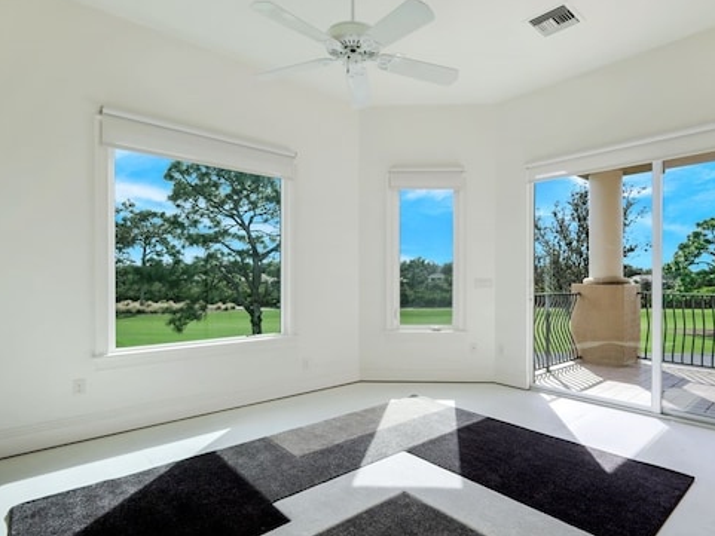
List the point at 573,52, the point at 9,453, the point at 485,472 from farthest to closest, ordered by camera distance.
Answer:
the point at 573,52, the point at 9,453, the point at 485,472

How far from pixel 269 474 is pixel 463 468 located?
3.84ft

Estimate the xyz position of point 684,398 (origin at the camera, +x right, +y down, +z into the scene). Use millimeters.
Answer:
(2814, 1125, 3374)

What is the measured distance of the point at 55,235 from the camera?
3126mm

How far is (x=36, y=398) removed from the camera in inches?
118

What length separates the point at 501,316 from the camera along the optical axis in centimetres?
457

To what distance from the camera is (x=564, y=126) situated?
13.5ft

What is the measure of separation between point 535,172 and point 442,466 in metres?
3.15

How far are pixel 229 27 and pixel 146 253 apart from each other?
191 cm

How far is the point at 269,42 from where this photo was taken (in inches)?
143

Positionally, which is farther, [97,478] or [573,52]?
[573,52]

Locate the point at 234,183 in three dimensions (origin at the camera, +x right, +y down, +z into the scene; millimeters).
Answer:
(-1147, -792, 4139)

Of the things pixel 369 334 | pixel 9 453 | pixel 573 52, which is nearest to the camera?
pixel 9 453

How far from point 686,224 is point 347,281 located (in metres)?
3.25

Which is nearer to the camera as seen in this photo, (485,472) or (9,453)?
(485,472)

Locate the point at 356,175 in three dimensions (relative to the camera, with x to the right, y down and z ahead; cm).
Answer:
(0, -105, 491)

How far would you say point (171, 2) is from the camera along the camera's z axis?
3187 millimetres

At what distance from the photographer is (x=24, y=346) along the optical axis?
298cm

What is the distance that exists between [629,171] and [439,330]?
2.47m

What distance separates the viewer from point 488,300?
15.3 feet

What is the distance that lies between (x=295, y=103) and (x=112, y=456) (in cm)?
345

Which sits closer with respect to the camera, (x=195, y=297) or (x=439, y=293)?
(x=195, y=297)

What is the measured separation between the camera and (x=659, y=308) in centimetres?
346
